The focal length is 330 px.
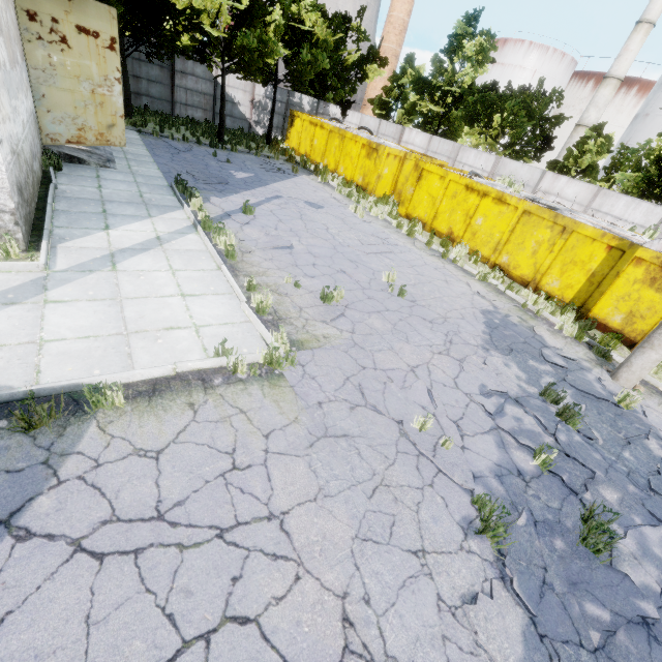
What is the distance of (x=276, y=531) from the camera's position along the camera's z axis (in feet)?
11.0

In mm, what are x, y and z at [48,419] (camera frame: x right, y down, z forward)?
(-3130, 978, 3662)

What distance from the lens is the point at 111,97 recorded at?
11117mm

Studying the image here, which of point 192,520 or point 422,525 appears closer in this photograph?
point 192,520

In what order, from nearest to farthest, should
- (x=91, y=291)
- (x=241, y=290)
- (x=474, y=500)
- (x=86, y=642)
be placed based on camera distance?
(x=86, y=642) → (x=474, y=500) → (x=91, y=291) → (x=241, y=290)

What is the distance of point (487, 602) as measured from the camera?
3.25 metres

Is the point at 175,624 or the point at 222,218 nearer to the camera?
the point at 175,624

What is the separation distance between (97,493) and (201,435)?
3.58 feet

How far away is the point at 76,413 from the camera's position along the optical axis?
380 centimetres

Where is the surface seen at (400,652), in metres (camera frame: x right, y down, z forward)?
(0.59, 2.73, 2.82)

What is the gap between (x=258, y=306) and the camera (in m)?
6.29

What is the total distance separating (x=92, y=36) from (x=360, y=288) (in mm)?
11171

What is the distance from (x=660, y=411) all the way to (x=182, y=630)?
9.76 metres

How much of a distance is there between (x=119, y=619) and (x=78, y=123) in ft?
44.6

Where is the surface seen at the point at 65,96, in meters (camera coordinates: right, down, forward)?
(-8.01, -7.07, 9.99)

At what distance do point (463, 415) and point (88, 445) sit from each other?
204 inches

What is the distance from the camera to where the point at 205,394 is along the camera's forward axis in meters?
4.49

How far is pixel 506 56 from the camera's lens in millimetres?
46094

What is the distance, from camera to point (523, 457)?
509 cm

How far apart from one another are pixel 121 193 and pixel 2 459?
8681mm

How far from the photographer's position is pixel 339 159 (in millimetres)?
20266

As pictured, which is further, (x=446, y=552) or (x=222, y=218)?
(x=222, y=218)

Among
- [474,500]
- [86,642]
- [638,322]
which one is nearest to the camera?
[86,642]
